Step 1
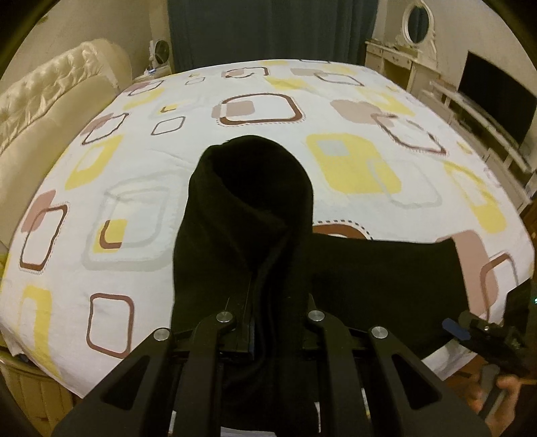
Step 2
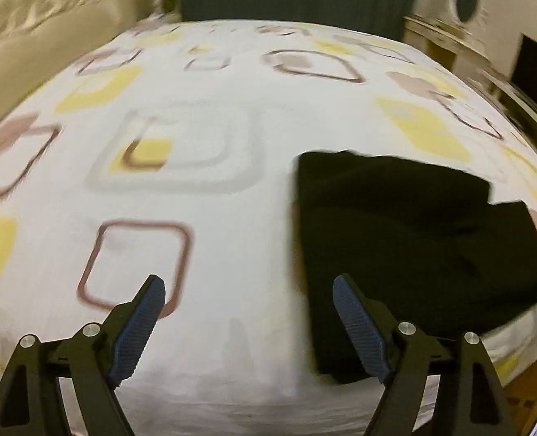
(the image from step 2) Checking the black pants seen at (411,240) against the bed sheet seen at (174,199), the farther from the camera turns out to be the bed sheet.
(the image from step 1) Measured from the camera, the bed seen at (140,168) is 0.42 metres away.
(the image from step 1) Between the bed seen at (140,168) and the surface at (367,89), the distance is 0.98 metres.
